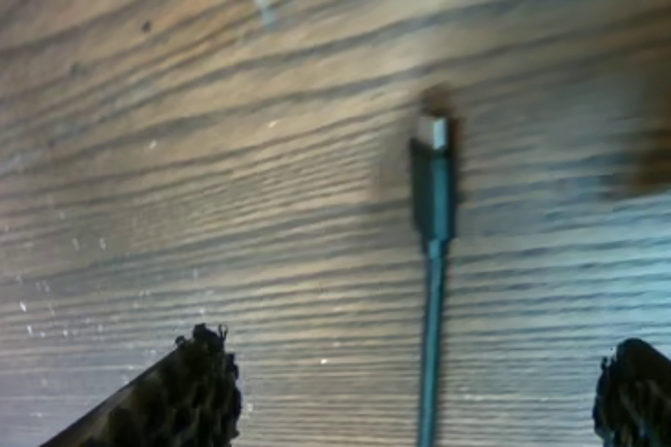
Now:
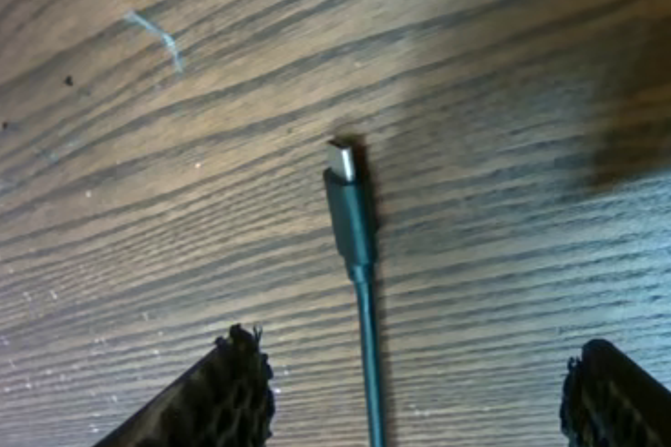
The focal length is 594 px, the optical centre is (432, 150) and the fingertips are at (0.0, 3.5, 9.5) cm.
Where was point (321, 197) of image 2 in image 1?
[400, 168]
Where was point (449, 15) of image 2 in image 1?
out of view
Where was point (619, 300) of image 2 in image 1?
out of view
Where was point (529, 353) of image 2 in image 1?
[600, 346]
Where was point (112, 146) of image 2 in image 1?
[183, 98]
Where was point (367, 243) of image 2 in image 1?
[447, 219]
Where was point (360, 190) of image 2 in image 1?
[448, 164]
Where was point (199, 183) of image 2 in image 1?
[271, 143]
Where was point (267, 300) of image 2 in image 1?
[327, 268]
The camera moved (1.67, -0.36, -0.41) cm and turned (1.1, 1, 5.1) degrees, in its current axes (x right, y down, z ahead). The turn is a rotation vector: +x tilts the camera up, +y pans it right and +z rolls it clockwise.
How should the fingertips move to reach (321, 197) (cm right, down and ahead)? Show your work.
In image 1: (400, 168)
Lens distortion: small
With the camera's turn undone = (400, 168) rotated by (-1.1, -1, -5.1) degrees = (392, 183)
Disparity in x = 392 - 321 = 71 px
Pixels from centre = 392 - 432 = -40 px
Depth = (focal length · move right - pixels from centre · move ahead) / disparity = (594 · 1.67 - (-40) · (-0.41)) / 71 = (991.98 - 16.4) / 71 = 975.58 / 71 = 13.7 cm
Right of the camera = (x - centre x) · depth / focal length = (321 - 432) · 13.7 / 594 = -2.6 cm
Down from the camera = (y - centre y) · depth / focal length = (197 - 150) · 13.7 / 594 = 1.1 cm
From the fingertips = (right, down, depth) - fingertips = (-2.6, 1.1, 13.7) - (0.0, 3.5, 9.5) = (-2.6, -2.4, 4.2) cm
Would closing now pinch that exact spot? no
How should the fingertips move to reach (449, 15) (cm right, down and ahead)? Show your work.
In image 1: out of view, so can't triangulate
Depth by eye ≈ 11.1 cm
Right of the camera = (x - centre x) · depth / focal length = (449 - 432) · 11.1 / 594 = 0.3 cm
Down from the camera = (y - centre y) · depth / focal length = (15 - 150) · 11.1 / 594 = -2.5 cm
From the fingertips = (right, down, depth) - fingertips = (0.3, -2.5, 11.1) - (0.0, 3.5, 9.5) = (0.3, -6.0, 1.6) cm
Would closing now pinch that exact spot? no
